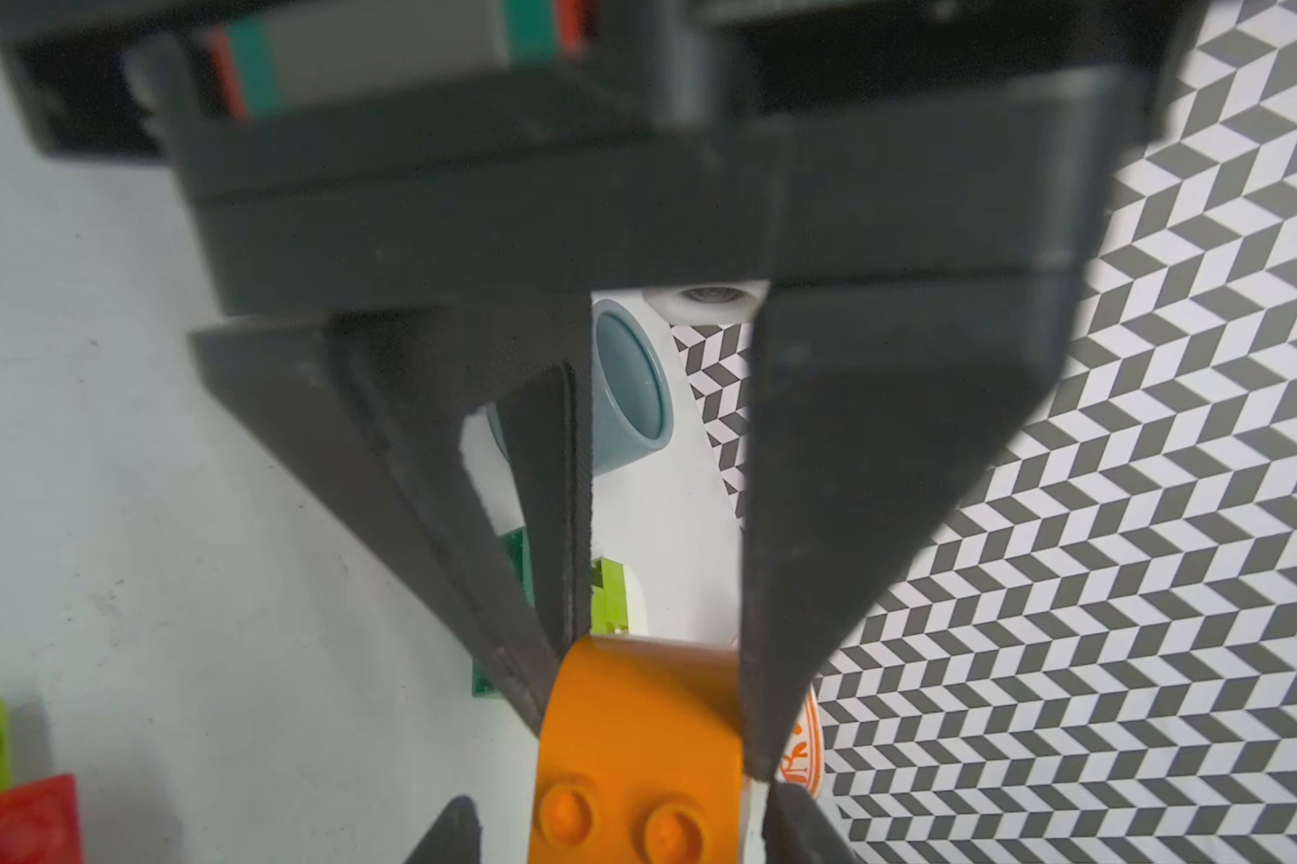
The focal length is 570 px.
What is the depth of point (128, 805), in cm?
14.3
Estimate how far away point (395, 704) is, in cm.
21.4
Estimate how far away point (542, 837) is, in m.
0.092
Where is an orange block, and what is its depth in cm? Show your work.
Pixel: (640, 773)
Edge pixels: (536, 803), (739, 814)
Size in pixels = √((739 − 536)² + (814 − 803)²) = 203 px
Real size ≈ 3.2 cm
Depth = focal length × real size / size in pixels = 570 × 3.2 / 203 = 9.0 cm
